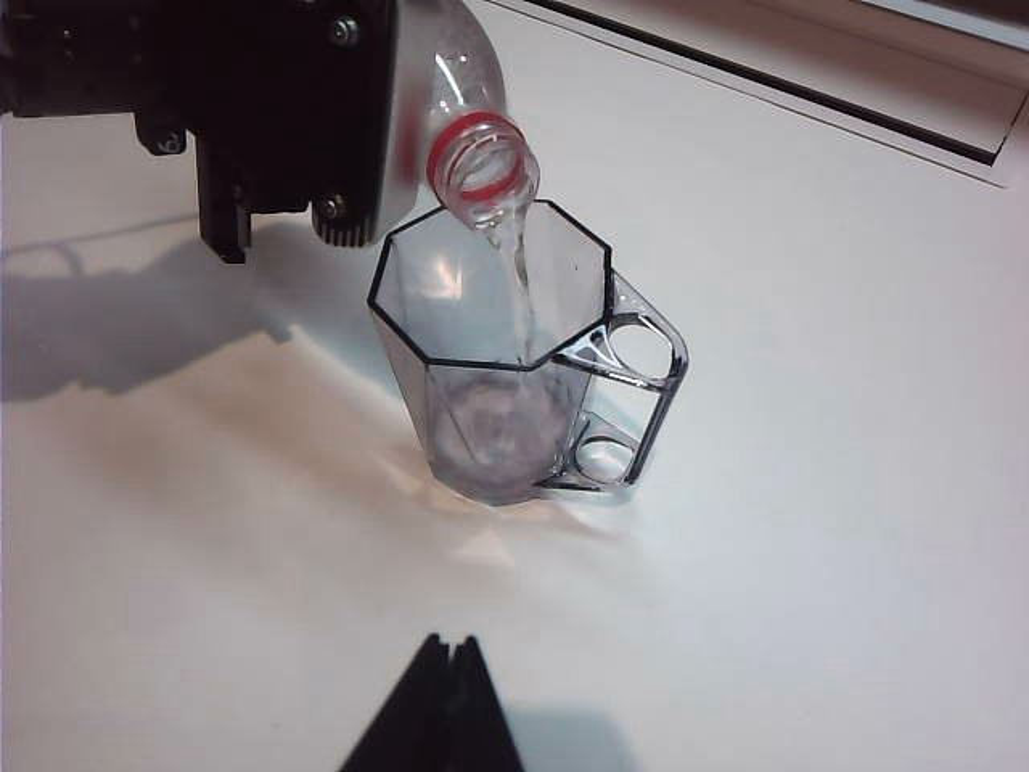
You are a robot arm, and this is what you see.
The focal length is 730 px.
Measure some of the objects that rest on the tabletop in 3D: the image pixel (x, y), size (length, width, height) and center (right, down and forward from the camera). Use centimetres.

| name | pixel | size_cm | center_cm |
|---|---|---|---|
| clear plastic cup | [497, 415] | [9.9, 6.7, 10.0] | [0.6, -0.4, 27.3] |

